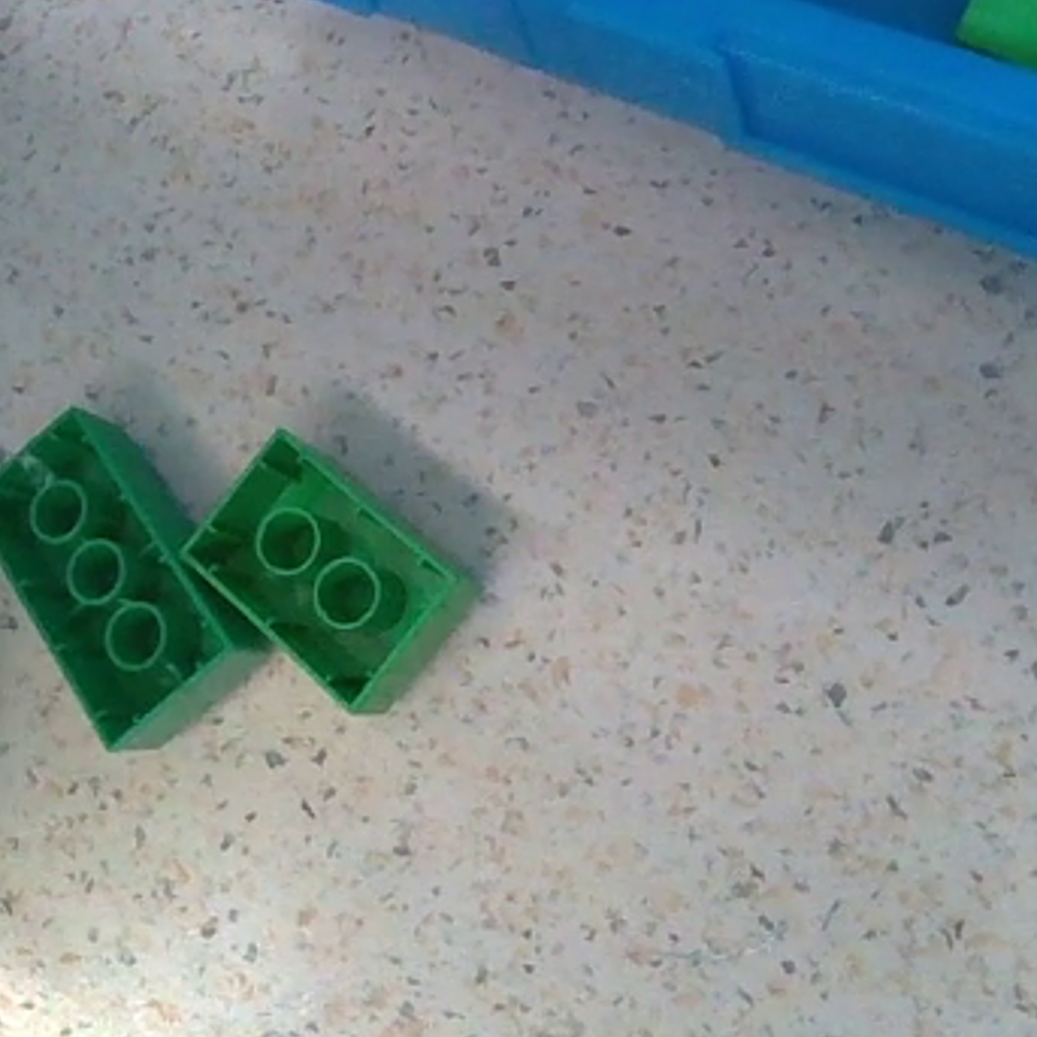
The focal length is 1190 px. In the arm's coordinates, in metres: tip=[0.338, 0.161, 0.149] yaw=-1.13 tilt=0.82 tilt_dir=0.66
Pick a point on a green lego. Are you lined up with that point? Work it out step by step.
Green lego: pixel (334, 578)
Going straight down, the gripper lands at: (650, 771)
Gap right in the picture: about -0.056 m
Gap up in the picture: about 0.035 m
Picture right, in the arm's axes = (cos(yaw), sin(yaw)) = (cos(-1.13), sin(-1.13)) = (0.427, -0.904)
Picture up, in the arm's axes = (-sin(yaw), cos(yaw)) = (0.904, 0.427)
Move = gap right * picture right + gap up * picture up = -0.056 * (0.427, -0.904) + 0.035 * (0.904, 0.427) = (0.008, 0.066) m
Goal = tip + move = (0.338, 0.161) + (0.008, 0.066) = (0.346, 0.227) m
Distance to move = sqrt(0.008^2 + 0.066^2) = 0.066 m
Lined up (within 0.02 m)? 0.066 >= 0.02, so no
